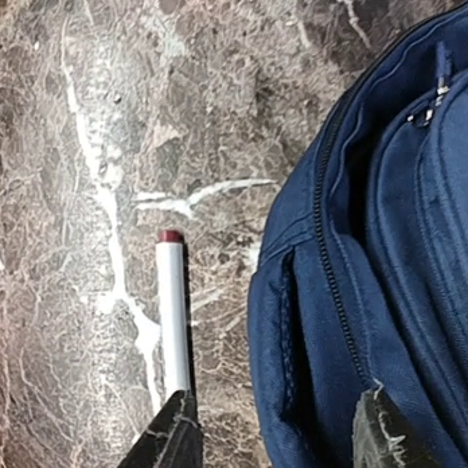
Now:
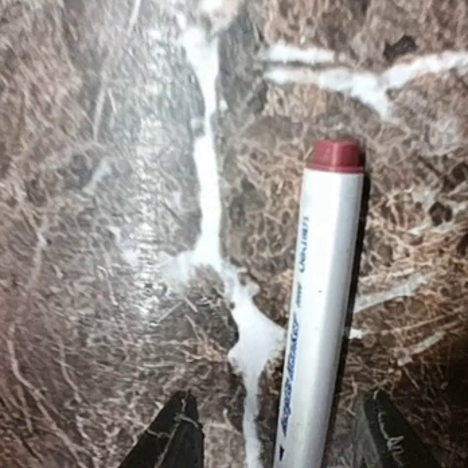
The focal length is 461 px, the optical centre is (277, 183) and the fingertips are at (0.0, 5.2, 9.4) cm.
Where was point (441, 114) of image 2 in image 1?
[217, 212]
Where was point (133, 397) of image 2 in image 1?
[90, 378]
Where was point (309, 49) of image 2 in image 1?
[154, 192]
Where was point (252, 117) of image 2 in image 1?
[132, 227]
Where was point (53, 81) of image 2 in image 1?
[40, 219]
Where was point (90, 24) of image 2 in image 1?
[56, 191]
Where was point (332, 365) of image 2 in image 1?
[183, 341]
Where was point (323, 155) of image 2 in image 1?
[161, 237]
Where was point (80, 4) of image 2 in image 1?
[50, 181]
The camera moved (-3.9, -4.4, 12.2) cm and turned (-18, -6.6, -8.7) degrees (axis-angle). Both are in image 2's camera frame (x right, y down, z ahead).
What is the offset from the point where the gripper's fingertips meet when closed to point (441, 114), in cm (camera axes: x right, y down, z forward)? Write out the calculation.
Same point in image 1: (217, 212)
Lens distortion: large, but it mostly cancels out here
Corrected for the turn = (217, 212) rotated by (18, 6.6, 8.7) degrees = (277, 60)
Parallax in x = 277 - 441 = -164 px
Pixels from centre = 277 - 277 = 0 px
Depth = (focal length * move right - pixels from centre * move ahead) / parallax = (461 * (-3.9) - 0 * 12.2) / (-164) = (-1797.9 - 0) / (-164) = -1797.9 / (-164) = 11.0 cm
Right of the camera ~ 4.1 cm
Down from the camera ~ -1.7 cm
Offset = (right, down, depth) - fingertips = (4.1, -1.7, 11.0) - (0.0, 5.2, 9.4) = (4.1, -6.9, 1.6) cm
Would closing now pinch that exact spot? no
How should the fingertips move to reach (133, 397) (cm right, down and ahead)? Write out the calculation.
Same point in image 1: (90, 378)
Lens distortion: large, but it mostly cancels out here
Corrected for the turn = (90, 378) rotated by (18, 6.6, 8.7) degrees = (146, 196)
Parallax in y = 196 - 397 = -201 px
Pixels from centre = 196 - 183 = 13 px
Depth = (focal length * move down - pixels from centre * move ahead) / parallax = (461 * (-4.4) - 13 * 12.2) / (-201) = (-2028.4 - 158.6) / (-201) = -2187 / (-201) = 10.9 cm
Right of the camera ~ -3.8 cm
Down from the camera ~ 5.7 cm
Offset = (right, down, depth) - fingertips = (-3.8, 5.7, 10.9) - (0.0, 5.2, 9.4) = (-3.8, 0.5, 1.5) cm
Would closing now pinch that exact spot? maybe
